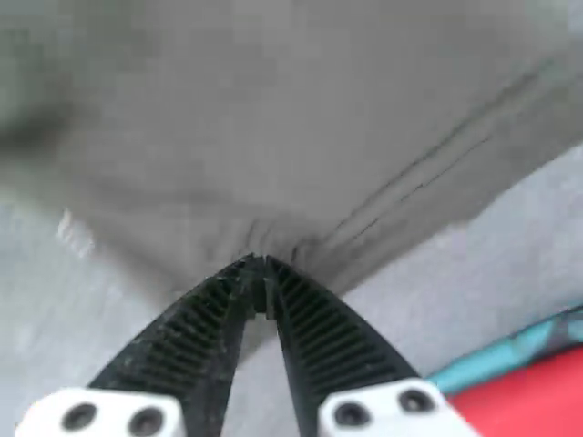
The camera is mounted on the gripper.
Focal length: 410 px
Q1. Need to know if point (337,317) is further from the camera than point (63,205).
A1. No

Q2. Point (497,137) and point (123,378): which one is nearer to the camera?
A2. Point (123,378)

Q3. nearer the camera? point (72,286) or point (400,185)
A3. Point (400,185)

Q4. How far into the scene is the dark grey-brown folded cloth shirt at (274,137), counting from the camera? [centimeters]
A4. 14.8 cm

